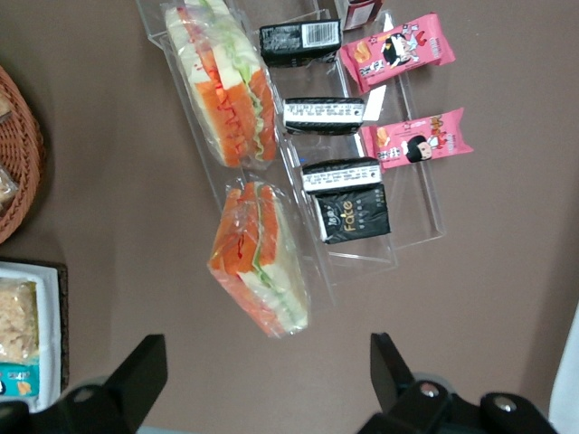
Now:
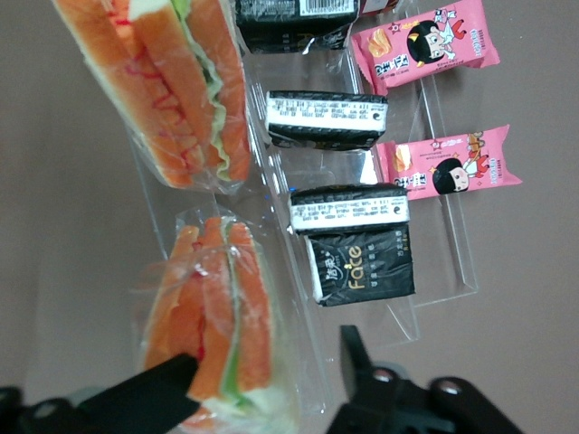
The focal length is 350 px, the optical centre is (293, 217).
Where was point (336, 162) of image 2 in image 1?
[333, 142]
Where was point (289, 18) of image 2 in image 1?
[296, 49]
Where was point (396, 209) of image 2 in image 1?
[372, 174]
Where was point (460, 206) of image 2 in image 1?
[430, 171]
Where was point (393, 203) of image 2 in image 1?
[370, 170]
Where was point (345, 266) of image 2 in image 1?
[341, 215]
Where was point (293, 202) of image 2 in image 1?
[304, 173]
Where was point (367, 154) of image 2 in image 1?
[355, 135]
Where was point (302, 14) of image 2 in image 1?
[304, 46]
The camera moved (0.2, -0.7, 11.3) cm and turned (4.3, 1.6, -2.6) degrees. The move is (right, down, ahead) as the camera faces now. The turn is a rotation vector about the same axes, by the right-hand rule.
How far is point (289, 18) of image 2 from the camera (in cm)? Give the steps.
Match in image 1: (296, 49)
Lens distortion: small
Without the rotation = (296, 49) rotated by (-4.3, -1.6, 2.6) degrees = (293, 80)
Disparity in y = 80 - 18 = 62 px
Pixels from centre = 80 - 217 = -137 px
Depth = (focal length · move down - pixels from centre · move ahead) / disparity = (350 · (-0.7) - (-137) · 11.3) / 62 = (-245 - (-1548.1)) / 62 = 1303.1 / 62 = 21.0 cm
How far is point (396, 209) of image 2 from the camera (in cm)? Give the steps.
Match in image 1: (372, 174)
Lens distortion: small
Without the rotation = (372, 174) rotated by (-4.3, -1.6, 2.6) degrees = (363, 204)
Disparity in x = 363 - 396 = -33 px
Pixels from centre = 363 - 293 = 70 px
Depth = (focal length · move right - pixels from centre · move ahead) / disparity = (350 · 0.2 - 70 · 11.3) / (-33) = (70 - 791) / (-33) = -721 / (-33) = 21.8 cm
